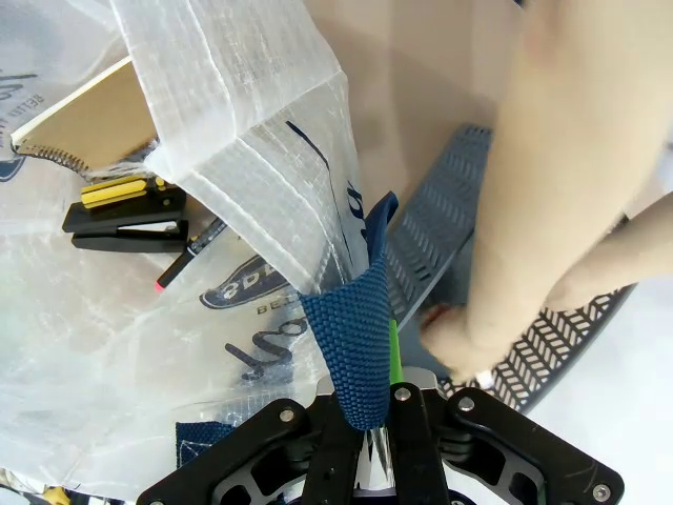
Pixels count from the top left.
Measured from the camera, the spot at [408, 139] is 34.6 centimeters away.
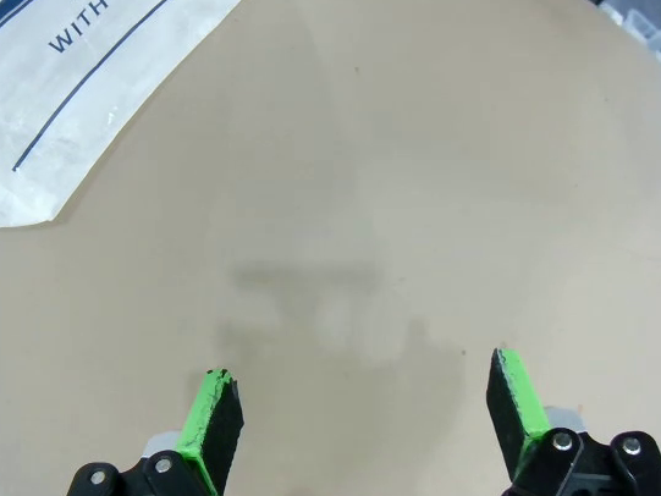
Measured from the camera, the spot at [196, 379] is 23.7 centimeters away.
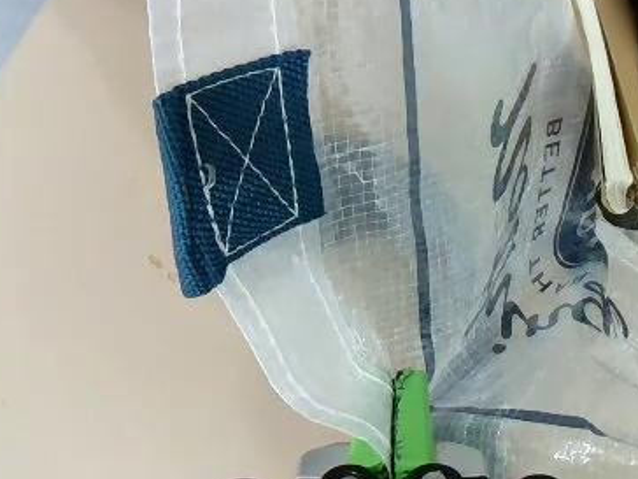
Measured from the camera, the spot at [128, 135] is 36.7 centimeters away.
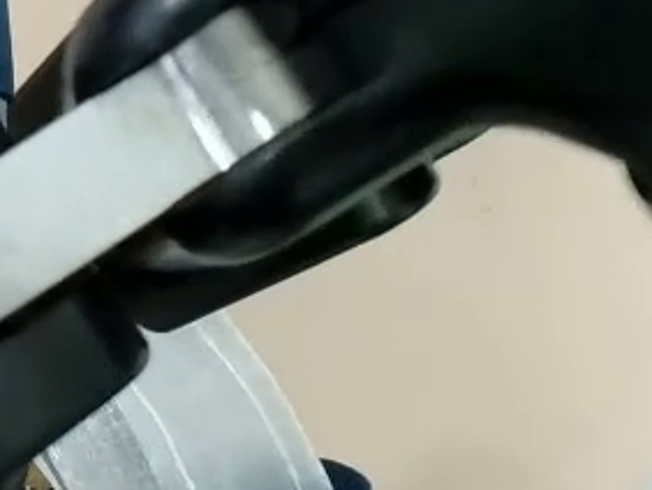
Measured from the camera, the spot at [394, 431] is 47.8 centimeters away.
